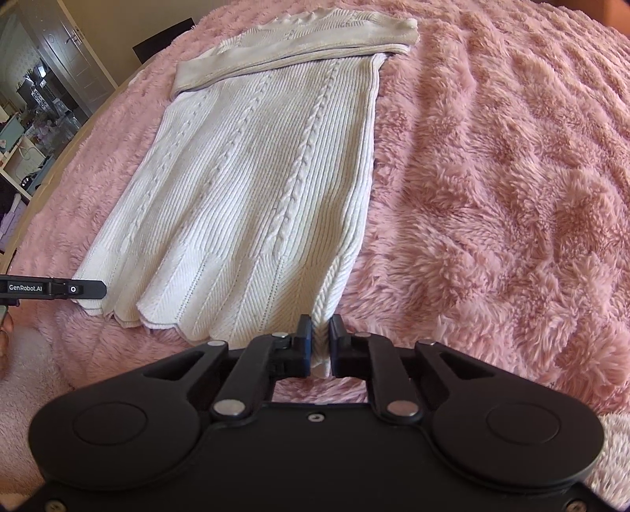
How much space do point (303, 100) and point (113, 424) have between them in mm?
320

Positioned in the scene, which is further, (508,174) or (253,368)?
(508,174)

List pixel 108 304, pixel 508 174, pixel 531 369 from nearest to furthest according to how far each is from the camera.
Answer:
1. pixel 531 369
2. pixel 508 174
3. pixel 108 304

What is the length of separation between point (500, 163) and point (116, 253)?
0.384m

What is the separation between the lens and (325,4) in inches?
18.69

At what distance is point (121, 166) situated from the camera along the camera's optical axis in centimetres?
34.1

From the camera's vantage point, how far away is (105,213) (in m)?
0.295

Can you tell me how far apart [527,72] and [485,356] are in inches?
13.61

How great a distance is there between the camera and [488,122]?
221 millimetres

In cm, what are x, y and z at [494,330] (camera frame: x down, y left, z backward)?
(4.5, -10.4, -14.5)

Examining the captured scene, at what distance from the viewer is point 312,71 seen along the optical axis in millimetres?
321

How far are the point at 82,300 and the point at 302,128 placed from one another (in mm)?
284

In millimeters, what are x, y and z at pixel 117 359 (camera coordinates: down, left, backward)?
(90, 171, -197)

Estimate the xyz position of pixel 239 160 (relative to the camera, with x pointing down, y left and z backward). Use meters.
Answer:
(-0.092, 0.076, -0.272)

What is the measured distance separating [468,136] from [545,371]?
200mm

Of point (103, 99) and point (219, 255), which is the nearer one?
point (219, 255)

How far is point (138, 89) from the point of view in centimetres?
46.0

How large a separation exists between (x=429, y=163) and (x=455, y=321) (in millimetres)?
127

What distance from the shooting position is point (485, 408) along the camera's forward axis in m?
0.050

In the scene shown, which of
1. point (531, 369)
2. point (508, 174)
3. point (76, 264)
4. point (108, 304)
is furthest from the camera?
point (76, 264)

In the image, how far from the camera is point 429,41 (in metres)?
0.308

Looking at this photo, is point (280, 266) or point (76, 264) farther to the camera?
point (76, 264)

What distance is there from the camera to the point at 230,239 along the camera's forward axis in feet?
0.739
